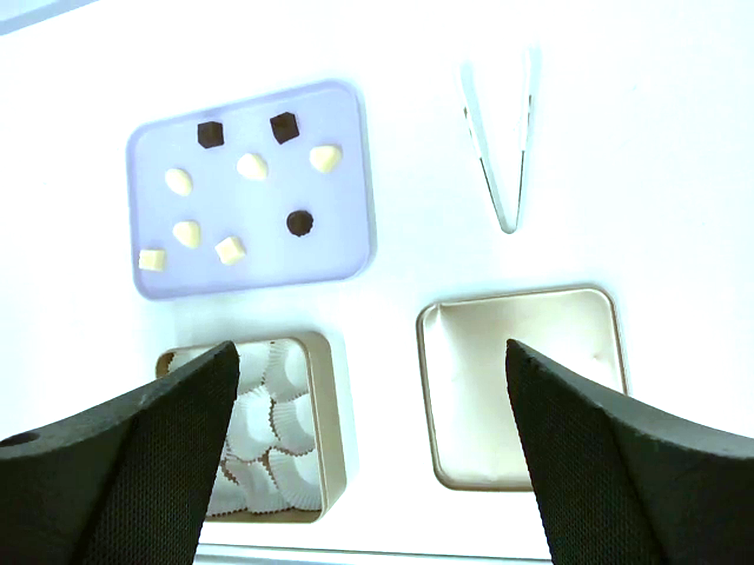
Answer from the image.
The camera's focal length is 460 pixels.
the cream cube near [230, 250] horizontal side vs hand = Left
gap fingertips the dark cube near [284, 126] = 42.3cm
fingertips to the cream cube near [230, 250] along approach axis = 28.7cm
